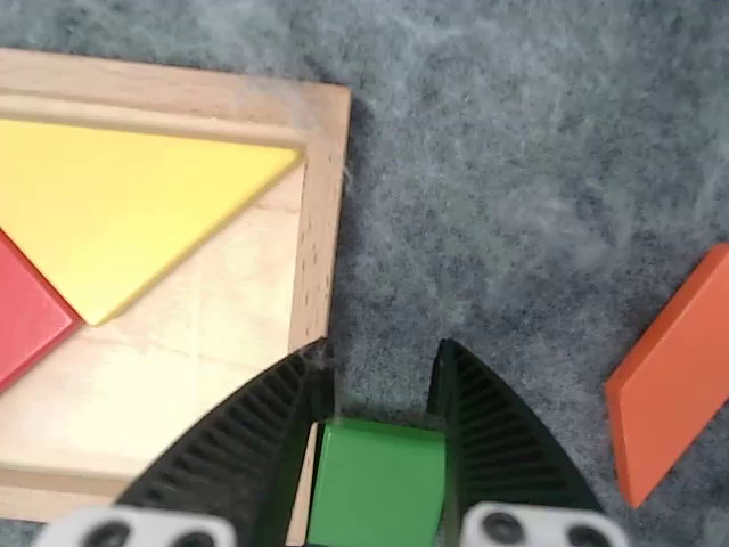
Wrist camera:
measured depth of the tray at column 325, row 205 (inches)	5.1
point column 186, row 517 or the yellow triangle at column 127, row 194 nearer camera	point column 186, row 517
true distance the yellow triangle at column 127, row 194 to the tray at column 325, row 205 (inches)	1.9
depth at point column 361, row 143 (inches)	5.3
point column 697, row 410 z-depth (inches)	5.4
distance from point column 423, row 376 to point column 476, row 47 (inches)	3.5
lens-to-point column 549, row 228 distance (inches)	5.4
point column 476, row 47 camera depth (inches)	5.2
